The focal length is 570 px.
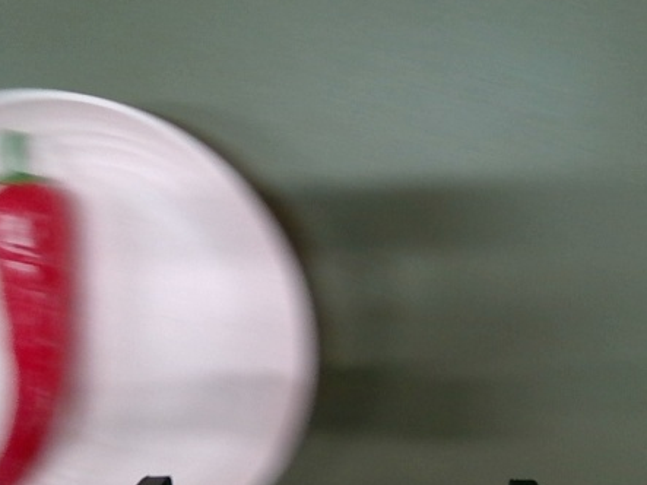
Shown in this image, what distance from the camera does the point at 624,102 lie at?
21.3cm

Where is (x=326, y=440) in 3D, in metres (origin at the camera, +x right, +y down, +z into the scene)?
(0.001, 0.089, 0.252)

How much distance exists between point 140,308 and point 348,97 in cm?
12.5

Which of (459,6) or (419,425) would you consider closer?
(459,6)

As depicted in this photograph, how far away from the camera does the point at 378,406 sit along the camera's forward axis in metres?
0.25

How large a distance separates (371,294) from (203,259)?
0.07 m

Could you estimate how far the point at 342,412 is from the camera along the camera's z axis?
24.9cm

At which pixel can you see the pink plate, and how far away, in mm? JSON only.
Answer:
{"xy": [221, 360], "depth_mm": 245}

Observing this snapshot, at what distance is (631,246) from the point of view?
21.9 cm

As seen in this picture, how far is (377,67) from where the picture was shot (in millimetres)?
227

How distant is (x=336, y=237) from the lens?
0.24 m

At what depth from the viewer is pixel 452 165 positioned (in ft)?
0.74

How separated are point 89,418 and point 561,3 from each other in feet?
0.86

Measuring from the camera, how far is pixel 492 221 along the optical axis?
227mm

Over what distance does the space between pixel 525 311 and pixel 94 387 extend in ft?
0.63

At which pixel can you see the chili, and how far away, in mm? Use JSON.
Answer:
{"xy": [25, 316], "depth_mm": 239}

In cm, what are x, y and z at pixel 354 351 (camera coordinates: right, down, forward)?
(1.4, 4.7, 24.4)

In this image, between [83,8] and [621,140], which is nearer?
[621,140]
